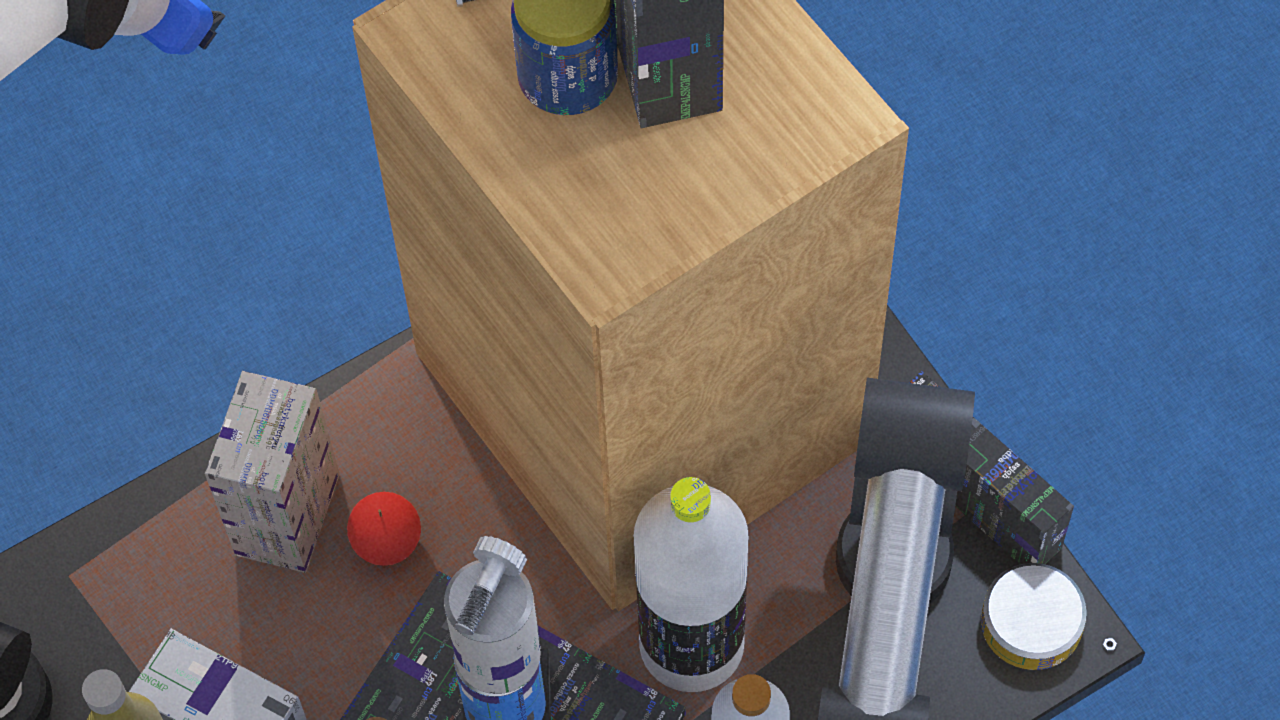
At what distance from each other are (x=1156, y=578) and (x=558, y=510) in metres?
1.051

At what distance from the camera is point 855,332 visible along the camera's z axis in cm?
233.1

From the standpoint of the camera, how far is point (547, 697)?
7.914 ft

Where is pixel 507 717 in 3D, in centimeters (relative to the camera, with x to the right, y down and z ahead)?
(-10.4, 28.2, 233.6)

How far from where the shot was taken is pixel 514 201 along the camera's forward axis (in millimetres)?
2062

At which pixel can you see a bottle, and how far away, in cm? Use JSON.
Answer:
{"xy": [691, 585], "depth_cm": 225.4}

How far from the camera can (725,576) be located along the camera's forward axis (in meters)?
2.259

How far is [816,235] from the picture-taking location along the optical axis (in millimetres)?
2128

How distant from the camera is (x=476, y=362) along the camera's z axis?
7.903ft

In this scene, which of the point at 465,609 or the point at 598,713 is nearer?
the point at 465,609

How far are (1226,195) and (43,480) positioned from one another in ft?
4.634

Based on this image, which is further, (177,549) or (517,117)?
(177,549)

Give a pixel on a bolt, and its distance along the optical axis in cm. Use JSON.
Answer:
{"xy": [488, 578], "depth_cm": 216.8}

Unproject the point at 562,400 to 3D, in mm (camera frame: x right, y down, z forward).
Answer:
(-58, 30, 2218)

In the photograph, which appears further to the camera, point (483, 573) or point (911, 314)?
point (911, 314)

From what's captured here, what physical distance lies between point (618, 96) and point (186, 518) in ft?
2.181

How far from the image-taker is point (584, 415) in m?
2.183

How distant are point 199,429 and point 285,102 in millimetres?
439

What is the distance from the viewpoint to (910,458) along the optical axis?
2180 millimetres
